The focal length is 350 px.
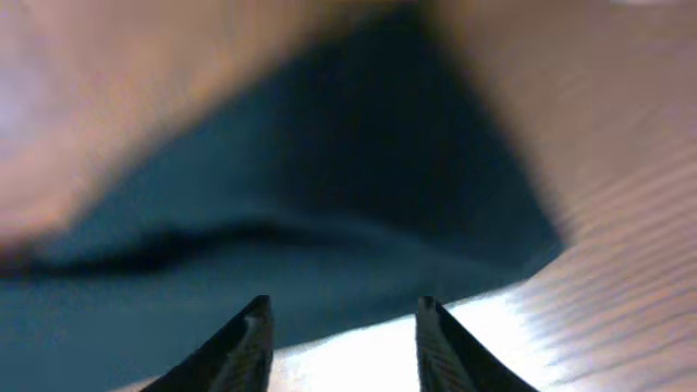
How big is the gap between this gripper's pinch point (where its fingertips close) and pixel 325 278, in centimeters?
5.4

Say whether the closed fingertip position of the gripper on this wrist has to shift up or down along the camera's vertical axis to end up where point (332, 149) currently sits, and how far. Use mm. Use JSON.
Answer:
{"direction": "up", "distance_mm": 52}

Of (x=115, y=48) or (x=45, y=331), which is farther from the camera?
(x=45, y=331)

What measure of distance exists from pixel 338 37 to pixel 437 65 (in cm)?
3.6

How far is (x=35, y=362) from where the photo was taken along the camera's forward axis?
0.622ft

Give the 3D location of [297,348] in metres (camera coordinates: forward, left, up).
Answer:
(0.159, 0.021, -0.070)

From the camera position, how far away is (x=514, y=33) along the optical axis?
0.114 meters

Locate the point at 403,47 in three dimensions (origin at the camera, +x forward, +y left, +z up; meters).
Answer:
(0.121, -0.020, 0.050)

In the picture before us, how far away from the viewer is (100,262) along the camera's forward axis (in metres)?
0.165

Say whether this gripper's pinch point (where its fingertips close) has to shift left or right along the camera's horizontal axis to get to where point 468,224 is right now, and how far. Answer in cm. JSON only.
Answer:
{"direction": "right", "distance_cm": 4.6}

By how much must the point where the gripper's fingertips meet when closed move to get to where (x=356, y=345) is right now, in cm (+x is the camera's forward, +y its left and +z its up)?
(5.9, -0.5, -3.1)

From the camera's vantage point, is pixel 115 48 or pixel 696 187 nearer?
pixel 696 187

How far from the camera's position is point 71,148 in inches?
6.00

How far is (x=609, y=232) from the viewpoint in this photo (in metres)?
0.125

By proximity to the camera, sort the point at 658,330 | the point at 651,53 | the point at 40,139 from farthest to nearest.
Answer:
1. the point at 40,139
2. the point at 658,330
3. the point at 651,53

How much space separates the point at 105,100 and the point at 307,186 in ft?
0.300

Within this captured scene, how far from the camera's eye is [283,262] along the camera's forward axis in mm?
149

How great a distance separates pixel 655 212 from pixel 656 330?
0.152 feet

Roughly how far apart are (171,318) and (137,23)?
0.422ft

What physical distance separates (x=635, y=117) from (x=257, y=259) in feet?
0.483

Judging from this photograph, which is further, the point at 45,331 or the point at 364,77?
the point at 45,331

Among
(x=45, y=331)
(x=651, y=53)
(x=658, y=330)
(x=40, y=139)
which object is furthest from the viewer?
(x=45, y=331)

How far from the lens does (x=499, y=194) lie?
0.419 feet

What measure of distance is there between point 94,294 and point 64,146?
0.072 metres

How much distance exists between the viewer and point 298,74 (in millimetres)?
129

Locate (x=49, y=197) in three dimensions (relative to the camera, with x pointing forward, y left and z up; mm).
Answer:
(161, 136, -1)

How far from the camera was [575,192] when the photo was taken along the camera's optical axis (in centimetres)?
12.3
